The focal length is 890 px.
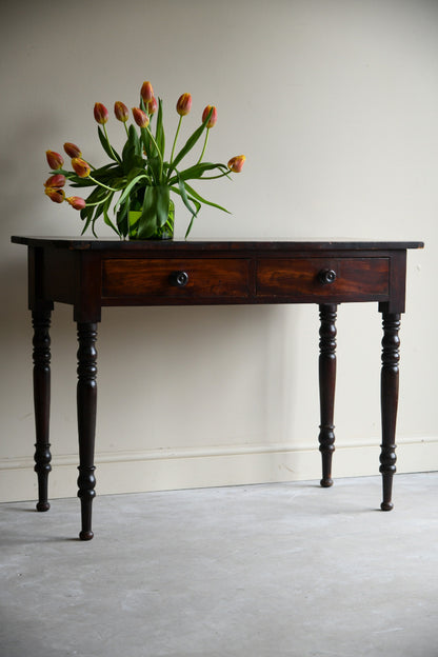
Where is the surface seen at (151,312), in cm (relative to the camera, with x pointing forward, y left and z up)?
(285, 22, 5)

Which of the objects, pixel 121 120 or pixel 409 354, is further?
pixel 409 354

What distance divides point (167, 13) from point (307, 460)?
4.97 feet

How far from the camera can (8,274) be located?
2703 mm

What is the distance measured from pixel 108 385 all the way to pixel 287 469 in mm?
665

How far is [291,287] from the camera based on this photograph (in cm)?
243

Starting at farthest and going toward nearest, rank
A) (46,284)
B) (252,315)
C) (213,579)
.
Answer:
(252,315) > (46,284) > (213,579)

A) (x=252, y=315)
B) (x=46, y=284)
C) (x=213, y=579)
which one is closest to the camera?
(x=213, y=579)

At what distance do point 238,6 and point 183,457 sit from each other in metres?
1.45

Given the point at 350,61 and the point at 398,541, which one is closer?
the point at 398,541

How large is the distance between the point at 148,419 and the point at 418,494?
2.90ft

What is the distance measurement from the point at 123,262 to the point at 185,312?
2.11ft

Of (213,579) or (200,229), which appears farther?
(200,229)

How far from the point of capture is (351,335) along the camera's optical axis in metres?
3.06

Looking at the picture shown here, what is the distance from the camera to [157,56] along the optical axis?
278 centimetres

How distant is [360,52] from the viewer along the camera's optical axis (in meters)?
2.99

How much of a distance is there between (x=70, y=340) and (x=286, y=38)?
1207 millimetres

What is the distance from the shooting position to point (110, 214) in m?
2.78

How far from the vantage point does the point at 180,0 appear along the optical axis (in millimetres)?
2789

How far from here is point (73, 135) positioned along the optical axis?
2.71 meters

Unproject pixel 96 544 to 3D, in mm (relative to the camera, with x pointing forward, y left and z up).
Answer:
(2312, 318, -560)

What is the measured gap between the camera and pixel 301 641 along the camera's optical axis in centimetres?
174

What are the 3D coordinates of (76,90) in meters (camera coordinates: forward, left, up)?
(2.71, 0.43, 0.72)
